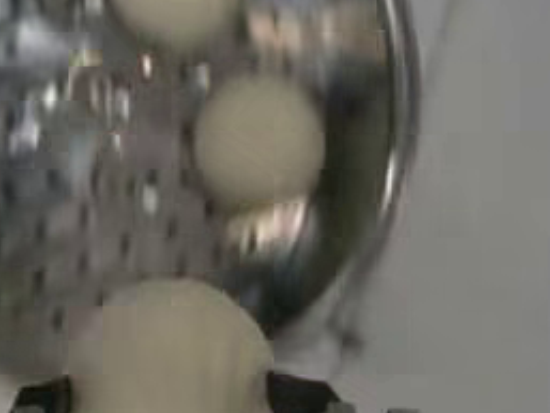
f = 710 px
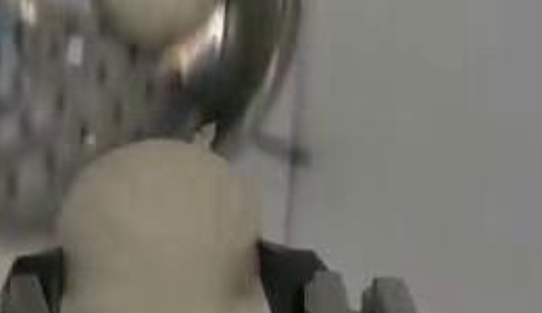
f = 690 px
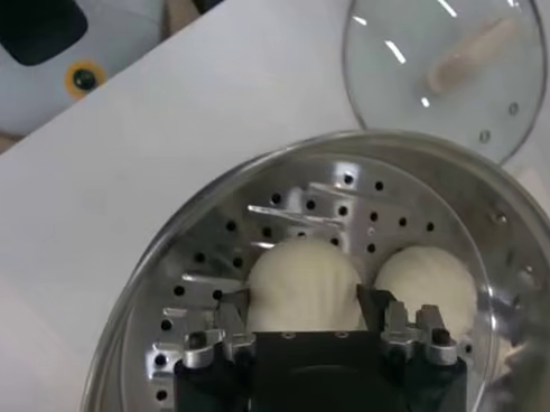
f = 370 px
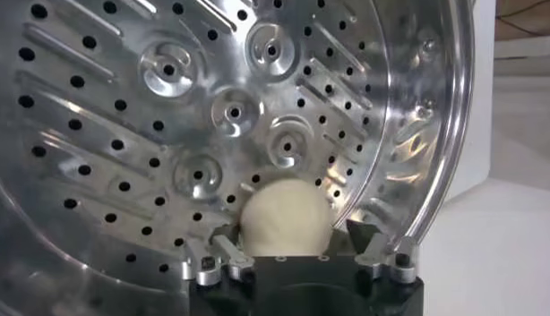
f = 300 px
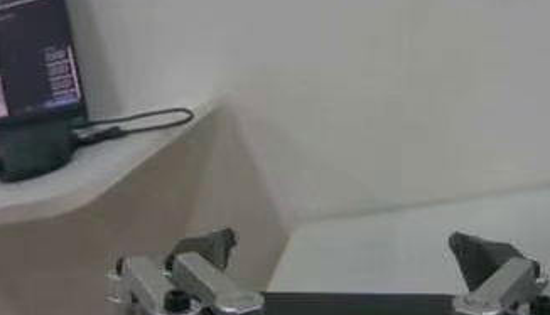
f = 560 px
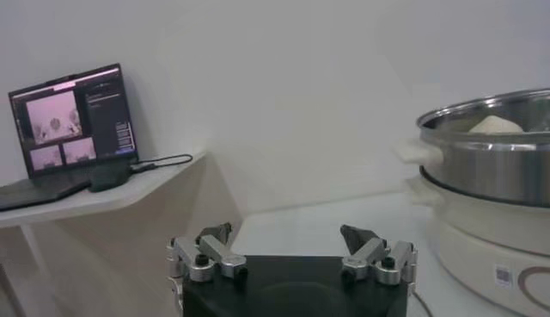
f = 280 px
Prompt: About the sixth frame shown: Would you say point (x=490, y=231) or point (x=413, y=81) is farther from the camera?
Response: point (x=413, y=81)

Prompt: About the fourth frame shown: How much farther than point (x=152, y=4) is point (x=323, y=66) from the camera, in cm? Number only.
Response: 5.5

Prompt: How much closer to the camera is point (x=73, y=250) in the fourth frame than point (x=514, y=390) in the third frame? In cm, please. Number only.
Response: 6.6

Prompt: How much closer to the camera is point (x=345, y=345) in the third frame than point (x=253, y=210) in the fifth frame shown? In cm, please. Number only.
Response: 65.6

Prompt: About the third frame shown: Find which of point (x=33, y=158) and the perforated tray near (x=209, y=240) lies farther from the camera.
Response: point (x=33, y=158)

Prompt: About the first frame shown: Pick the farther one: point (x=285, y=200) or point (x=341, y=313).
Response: point (x=341, y=313)

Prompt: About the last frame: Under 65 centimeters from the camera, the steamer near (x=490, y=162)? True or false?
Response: true

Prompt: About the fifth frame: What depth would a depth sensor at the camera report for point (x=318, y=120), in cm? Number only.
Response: 74.7

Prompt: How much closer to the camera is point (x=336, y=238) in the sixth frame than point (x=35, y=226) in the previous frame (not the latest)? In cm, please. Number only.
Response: 33.7

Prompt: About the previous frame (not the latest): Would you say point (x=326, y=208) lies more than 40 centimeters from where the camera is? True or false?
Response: true

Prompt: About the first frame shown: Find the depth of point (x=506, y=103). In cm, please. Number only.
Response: 62.7

